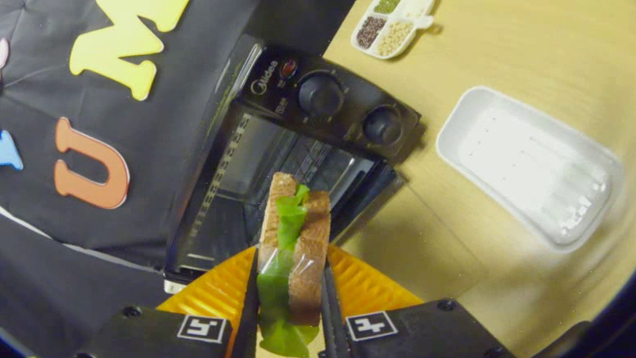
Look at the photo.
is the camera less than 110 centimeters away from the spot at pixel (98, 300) Yes
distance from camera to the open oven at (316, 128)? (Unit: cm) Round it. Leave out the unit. 22
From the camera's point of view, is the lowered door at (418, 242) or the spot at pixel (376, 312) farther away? lowered door at (418, 242)
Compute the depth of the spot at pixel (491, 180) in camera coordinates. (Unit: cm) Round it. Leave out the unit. 19
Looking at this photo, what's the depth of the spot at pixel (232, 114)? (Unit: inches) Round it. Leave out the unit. 8
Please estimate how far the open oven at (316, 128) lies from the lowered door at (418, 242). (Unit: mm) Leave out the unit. 164
